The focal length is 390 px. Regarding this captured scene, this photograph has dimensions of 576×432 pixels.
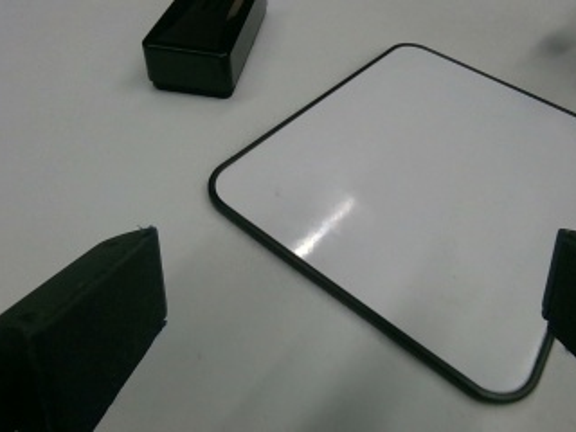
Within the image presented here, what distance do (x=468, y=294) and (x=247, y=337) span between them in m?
0.09

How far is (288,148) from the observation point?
0.691ft

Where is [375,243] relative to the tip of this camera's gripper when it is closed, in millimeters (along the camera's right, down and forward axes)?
(21, 5, 60)

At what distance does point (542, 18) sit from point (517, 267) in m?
0.29

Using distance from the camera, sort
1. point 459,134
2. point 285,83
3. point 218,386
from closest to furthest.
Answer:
point 218,386 < point 459,134 < point 285,83

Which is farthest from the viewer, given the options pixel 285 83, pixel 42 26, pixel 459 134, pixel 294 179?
pixel 42 26

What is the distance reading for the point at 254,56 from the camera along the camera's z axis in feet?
0.89

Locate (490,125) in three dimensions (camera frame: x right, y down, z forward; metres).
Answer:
(0.124, -0.056, 0.230)

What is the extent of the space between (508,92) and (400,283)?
17.8 centimetres

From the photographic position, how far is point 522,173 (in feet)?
0.67

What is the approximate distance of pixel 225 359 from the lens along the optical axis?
0.14 metres

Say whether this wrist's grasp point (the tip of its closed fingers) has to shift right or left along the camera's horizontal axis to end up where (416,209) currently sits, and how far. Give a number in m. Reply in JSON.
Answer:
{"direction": "right", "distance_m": 0.044}

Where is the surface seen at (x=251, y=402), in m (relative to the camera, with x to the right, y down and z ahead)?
(-0.012, 0.064, 0.135)

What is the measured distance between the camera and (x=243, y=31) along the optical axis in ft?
0.82

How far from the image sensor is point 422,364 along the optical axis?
0.464 ft

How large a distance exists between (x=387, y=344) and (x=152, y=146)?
0.15 m

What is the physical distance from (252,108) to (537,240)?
0.17m

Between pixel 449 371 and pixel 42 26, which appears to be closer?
pixel 449 371

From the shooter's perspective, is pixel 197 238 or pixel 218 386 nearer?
pixel 218 386

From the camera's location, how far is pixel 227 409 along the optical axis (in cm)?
13.3

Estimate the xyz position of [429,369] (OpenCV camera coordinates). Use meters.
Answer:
(0.052, 0.057, 0.140)

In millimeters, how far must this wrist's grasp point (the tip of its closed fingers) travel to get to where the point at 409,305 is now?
59

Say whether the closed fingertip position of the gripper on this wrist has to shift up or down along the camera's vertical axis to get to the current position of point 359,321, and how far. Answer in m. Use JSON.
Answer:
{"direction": "down", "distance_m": 0.034}

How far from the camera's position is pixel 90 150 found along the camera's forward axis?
0.21 metres

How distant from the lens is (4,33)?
10.71 inches

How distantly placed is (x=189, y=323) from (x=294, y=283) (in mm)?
43

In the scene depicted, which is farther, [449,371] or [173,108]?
[173,108]
